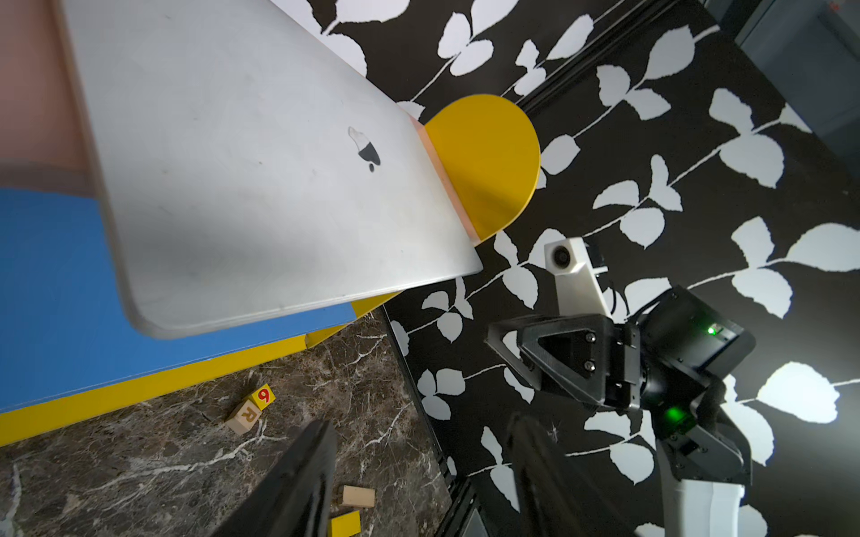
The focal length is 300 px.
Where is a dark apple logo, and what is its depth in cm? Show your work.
Pixel: (368, 153)
Endpoints: (352, 127), (373, 164)
Size in pixels = sqrt((373 - 352)^2 + (164 - 127)^2) = 43 px
Physical size ≈ 3.0 cm
Distance = focal length * physical size / size in pixels = 300 * 3.0 / 43 = 20.9 cm
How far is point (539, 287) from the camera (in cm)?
73.3
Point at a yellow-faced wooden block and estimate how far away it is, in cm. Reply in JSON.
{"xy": [261, 398], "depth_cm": 46.5}
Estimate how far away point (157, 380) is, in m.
0.395
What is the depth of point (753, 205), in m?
0.552
